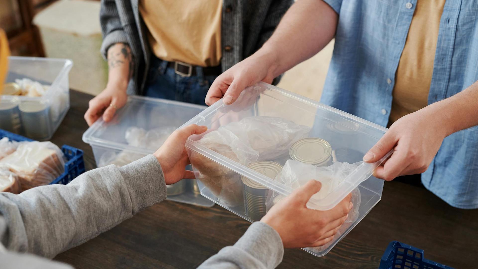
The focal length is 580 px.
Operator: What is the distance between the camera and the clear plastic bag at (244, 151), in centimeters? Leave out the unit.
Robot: 96
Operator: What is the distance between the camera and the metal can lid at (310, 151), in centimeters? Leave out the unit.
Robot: 98
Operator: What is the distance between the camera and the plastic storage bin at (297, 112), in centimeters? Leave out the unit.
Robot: 107
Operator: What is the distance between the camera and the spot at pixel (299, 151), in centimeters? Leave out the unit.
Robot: 98
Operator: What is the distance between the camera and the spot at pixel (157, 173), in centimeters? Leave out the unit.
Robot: 100
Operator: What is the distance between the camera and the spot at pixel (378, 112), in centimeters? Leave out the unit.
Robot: 127
